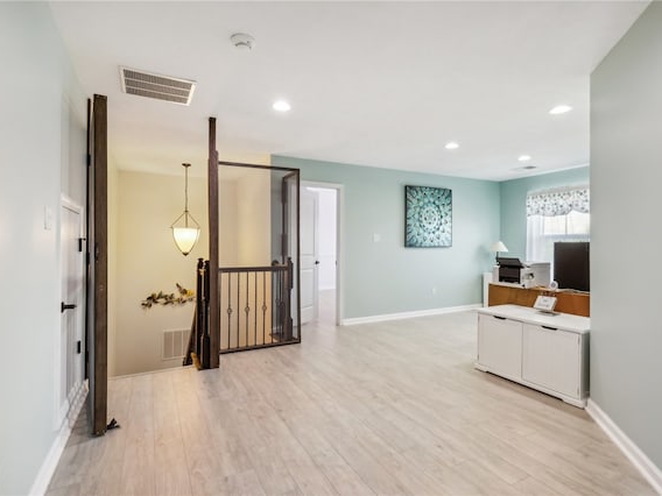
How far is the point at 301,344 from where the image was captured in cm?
463

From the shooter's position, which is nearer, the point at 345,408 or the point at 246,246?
the point at 345,408

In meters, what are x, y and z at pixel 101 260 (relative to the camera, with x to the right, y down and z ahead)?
(-1.48, 0.08, 2.43)

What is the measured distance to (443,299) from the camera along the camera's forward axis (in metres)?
6.57

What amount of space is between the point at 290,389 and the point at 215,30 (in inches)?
106

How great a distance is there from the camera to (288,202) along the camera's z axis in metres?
5.09

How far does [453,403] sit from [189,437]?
1925mm

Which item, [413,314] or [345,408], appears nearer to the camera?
[345,408]

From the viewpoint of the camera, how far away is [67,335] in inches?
97.5

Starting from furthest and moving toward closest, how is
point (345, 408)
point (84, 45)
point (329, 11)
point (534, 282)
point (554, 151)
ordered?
point (554, 151) > point (534, 282) > point (345, 408) > point (84, 45) > point (329, 11)

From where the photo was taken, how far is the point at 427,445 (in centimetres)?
226

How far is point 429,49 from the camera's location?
2327mm

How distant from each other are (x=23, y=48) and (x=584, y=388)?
3851mm

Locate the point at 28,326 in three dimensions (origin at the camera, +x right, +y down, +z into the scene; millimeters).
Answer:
(-1325, 345, 1657)

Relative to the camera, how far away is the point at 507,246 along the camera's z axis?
6.90 meters

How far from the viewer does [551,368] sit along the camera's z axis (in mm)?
2895

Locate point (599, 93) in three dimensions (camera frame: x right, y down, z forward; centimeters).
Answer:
(184, -106, 249)

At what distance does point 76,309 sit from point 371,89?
108 inches

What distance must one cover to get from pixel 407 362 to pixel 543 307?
142cm

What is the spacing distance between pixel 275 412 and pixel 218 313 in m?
1.43

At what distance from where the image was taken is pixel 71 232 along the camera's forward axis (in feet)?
8.49

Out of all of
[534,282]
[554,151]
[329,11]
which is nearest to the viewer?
[329,11]
